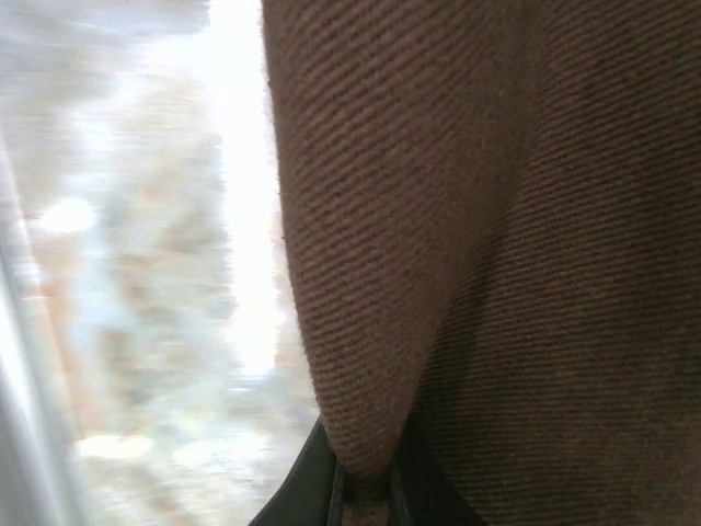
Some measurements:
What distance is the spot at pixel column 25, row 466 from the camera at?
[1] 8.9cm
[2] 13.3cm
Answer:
2
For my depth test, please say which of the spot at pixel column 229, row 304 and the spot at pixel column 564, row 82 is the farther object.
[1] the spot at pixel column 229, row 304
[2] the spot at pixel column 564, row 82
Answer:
1
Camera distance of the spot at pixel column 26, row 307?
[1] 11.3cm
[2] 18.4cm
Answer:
1
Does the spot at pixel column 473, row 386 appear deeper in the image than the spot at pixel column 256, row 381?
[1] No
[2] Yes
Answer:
1
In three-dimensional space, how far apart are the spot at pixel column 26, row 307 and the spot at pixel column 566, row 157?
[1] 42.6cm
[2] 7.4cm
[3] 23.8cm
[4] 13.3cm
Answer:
4
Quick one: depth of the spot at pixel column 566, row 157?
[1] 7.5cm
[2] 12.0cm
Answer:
1
